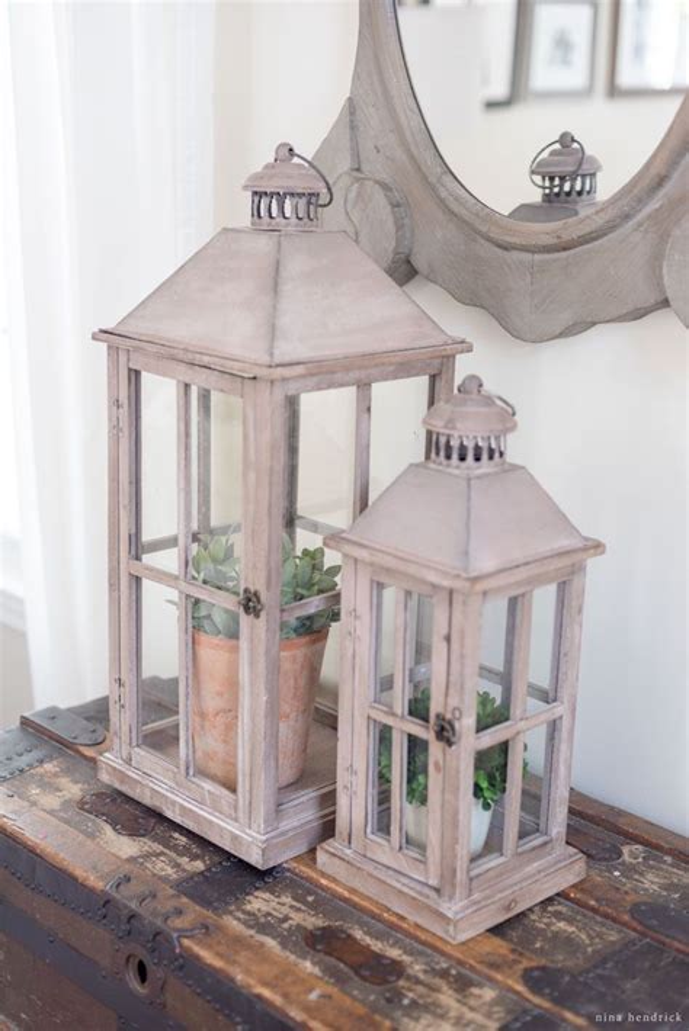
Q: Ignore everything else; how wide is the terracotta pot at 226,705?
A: about 15 centimeters
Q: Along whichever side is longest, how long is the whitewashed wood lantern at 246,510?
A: about 60 centimeters
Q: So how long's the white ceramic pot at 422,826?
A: about 7 centimeters
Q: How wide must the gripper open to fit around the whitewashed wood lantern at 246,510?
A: about 20 centimeters
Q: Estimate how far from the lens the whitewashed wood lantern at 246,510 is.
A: about 173 centimeters
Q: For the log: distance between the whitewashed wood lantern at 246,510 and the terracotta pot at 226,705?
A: about 20 centimeters
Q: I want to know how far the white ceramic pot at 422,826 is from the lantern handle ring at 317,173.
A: about 58 centimeters
